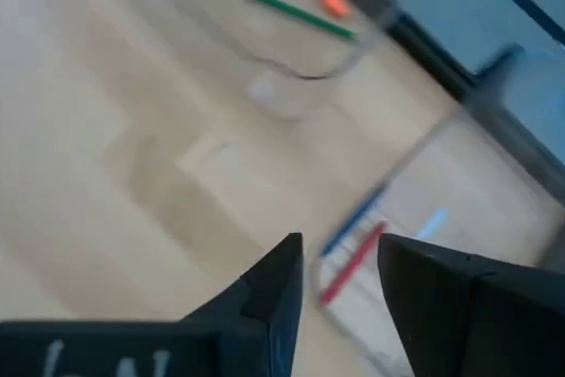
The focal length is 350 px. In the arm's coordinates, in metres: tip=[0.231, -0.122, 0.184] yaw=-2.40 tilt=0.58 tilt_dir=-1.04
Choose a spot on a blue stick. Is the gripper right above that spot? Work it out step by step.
Blue stick: pixel (352, 220)
Spot straight below the gripper: (287, 257)
Gap right in the image: about 0.059 m
Gap up in the image: about 0.032 m
Image right, in the arm's axes = (cos(yaw), sin(yaw)) = (cos(-2.40), sin(-2.40)) = (-0.737, -0.675)
Image up, in the arm's axes = (-sin(yaw), cos(yaw)) = (0.675, -0.737)
Move = gap right * image right + gap up * image up = 0.059 * (-0.737, -0.675) + 0.032 * (0.675, -0.737) = (-0.022, -0.063) m
Goal = tip + move = (0.231, -0.122) + (-0.022, -0.063) = (0.209, -0.185) m
Length of the move = sqrt((-0.022)^2 + (-0.063)^2) = 0.067 m
Lined up (within 0.02 m)? 0.067 >= 0.02, so no
